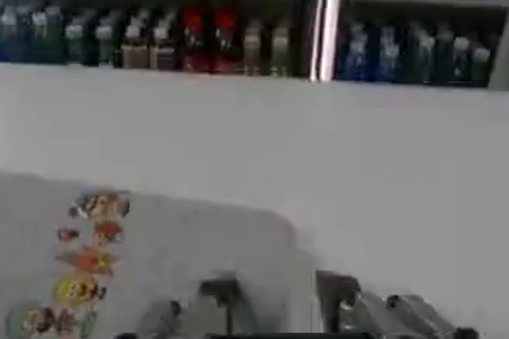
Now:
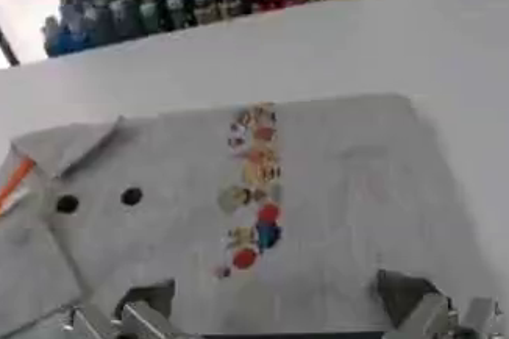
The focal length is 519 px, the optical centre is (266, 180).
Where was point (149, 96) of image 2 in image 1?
[1, 134]
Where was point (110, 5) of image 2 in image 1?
[34, 16]
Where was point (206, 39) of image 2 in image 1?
[98, 84]
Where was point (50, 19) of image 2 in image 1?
out of view
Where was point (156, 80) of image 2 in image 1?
[19, 117]
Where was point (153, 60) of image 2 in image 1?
[27, 91]
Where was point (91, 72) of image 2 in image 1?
out of view
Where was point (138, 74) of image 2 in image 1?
[1, 103]
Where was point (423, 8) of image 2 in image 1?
[341, 113]
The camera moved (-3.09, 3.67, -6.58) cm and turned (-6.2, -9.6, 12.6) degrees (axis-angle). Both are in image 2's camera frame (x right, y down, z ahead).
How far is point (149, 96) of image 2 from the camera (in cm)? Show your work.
In image 1: (1, 134)
Lens distortion: small
With the camera's turn undone = (1, 134) rotated by (6.2, 9.6, -12.6) degrees = (91, 129)
Disparity in x = 91 − 149 = -58 px
Pixels from centre = 91 − 266 = -175 px
Depth = (focal length × move right − pixels from centre × move ahead) / disparity = (519 × (-3.09) − (-175) × (-6.58)) / (-58) = (-1603.71 − 1151.5) / (-58) = -2755.21 / (-58) = 47.5 cm
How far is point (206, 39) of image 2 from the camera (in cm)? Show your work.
In image 1: (98, 84)
Lens distortion: small
With the camera's turn undone = (98, 84) rotated by (6.2, 9.6, -12.6) degrees = (164, 59)
Disparity in x = 164 − 206 = -42 px
Pixels from centre = 164 − 266 = -102 px
Depth = (focal length × move right − pixels from centre × move ahead) / disparity = (519 × (-3.09) − (-102) × (-6.58)) / (-42) = (-1603.71 − 671.16) / (-42) = -2274.87 / (-42) = 54.2 cm
